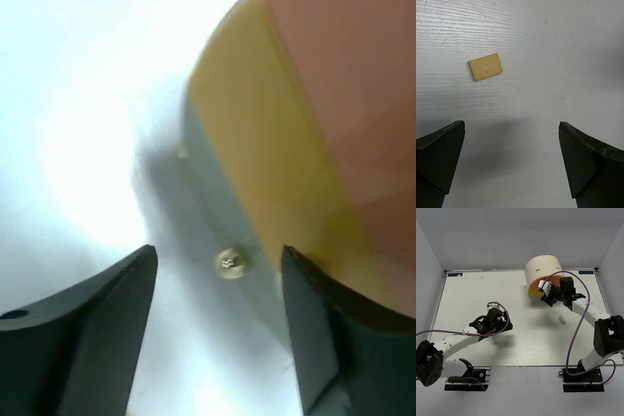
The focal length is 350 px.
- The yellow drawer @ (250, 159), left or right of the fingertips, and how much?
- right: 14mm
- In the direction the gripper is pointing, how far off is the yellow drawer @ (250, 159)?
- roughly 35mm
